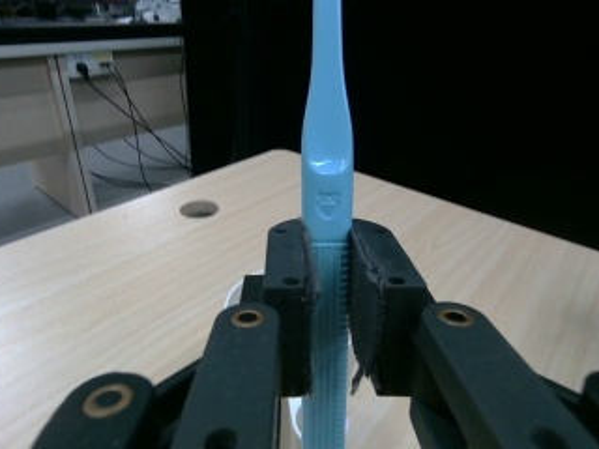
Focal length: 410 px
Operator: farther from camera: the point at (584,354) or the ribbed handle at pixel (328,281)? Format: JSON
Robot: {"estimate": "point at (584,354)"}
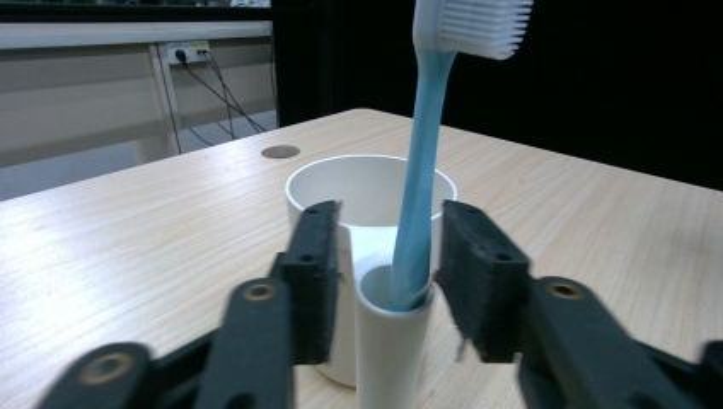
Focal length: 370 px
Operator: farther from camera: the point at (517,166) or the blue toothbrush at pixel (422,171)? Format: JSON
Robot: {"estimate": "point at (517,166)"}
